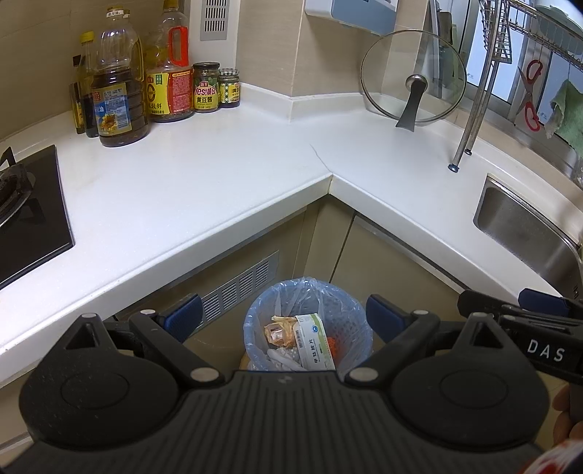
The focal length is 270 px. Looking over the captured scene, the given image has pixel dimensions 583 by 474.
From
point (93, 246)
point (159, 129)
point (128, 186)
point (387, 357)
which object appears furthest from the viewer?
point (159, 129)

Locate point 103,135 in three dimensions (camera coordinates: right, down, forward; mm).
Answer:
(-356, -189, 425)

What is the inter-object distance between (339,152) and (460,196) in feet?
0.854

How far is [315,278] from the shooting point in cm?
56.6

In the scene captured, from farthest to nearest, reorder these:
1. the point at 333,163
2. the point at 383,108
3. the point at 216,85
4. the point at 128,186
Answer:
1. the point at 383,108
2. the point at 216,85
3. the point at 333,163
4. the point at 128,186

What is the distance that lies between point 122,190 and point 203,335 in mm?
285

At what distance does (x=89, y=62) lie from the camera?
1.164 ft

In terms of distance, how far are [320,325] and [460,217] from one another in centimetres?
36.5

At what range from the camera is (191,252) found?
288 mm

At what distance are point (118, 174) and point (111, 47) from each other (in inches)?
9.83

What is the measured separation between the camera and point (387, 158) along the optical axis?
0.517 m

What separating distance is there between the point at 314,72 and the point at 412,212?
42.2 cm

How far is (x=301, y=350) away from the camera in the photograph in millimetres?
521

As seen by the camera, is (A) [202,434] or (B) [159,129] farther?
(B) [159,129]

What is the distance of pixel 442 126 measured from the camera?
73.2 centimetres

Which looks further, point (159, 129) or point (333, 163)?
point (159, 129)

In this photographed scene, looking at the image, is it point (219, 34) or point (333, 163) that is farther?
point (219, 34)

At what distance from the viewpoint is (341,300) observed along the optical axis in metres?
0.547

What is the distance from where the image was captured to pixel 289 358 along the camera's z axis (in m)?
0.517

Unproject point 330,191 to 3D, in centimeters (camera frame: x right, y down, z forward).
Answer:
(7.8, -6.7, 44.6)

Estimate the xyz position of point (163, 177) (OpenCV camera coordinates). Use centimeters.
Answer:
(-18.3, -8.3, 37.8)

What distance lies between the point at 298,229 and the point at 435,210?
0.246 meters

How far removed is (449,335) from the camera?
7.7 cm
